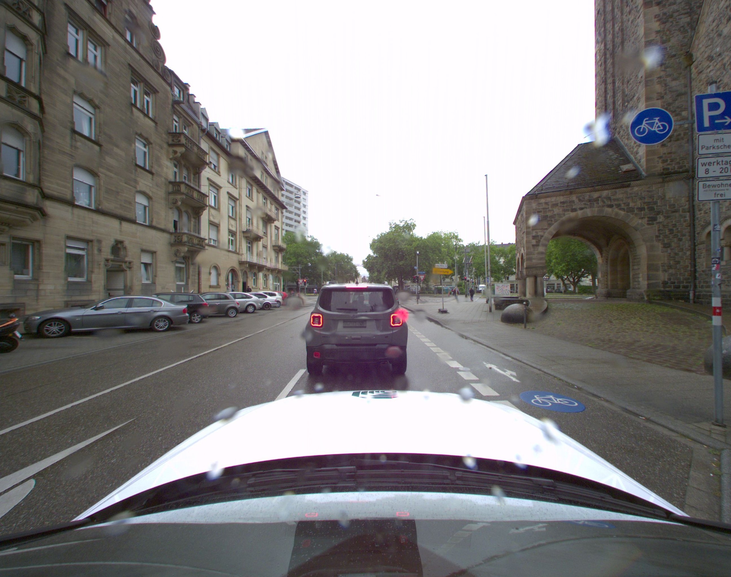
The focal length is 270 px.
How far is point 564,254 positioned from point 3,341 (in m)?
73.1

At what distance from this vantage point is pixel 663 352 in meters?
5.89

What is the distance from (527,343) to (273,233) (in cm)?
4090

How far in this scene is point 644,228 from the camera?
1399 cm

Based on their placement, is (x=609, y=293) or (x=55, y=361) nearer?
(x=55, y=361)

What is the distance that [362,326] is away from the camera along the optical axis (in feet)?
14.7

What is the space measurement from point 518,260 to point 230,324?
20333 millimetres

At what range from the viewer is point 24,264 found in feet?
39.3

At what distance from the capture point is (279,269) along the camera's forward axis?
136ft

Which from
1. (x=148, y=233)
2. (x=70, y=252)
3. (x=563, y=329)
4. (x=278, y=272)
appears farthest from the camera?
(x=278, y=272)

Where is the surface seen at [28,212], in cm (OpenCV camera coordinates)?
(-1344, -290, 1075)

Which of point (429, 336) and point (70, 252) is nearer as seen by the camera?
point (429, 336)

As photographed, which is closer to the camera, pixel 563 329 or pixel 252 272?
pixel 563 329

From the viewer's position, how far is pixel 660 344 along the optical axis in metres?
6.63

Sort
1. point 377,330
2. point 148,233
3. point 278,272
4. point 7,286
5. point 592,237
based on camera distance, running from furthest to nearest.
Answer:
point 278,272
point 592,237
point 148,233
point 7,286
point 377,330

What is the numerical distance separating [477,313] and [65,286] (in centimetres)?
2063

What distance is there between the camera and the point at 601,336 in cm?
778

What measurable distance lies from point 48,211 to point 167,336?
29.1 ft

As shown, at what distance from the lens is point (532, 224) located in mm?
16074

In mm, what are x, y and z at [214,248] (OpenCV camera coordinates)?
(-14656, -3543, 25704)

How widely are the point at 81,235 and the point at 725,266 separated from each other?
29531 mm

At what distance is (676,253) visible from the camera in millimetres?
13501

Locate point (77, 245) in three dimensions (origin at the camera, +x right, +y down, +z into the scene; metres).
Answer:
(-14.71, -2.06, 13.73)
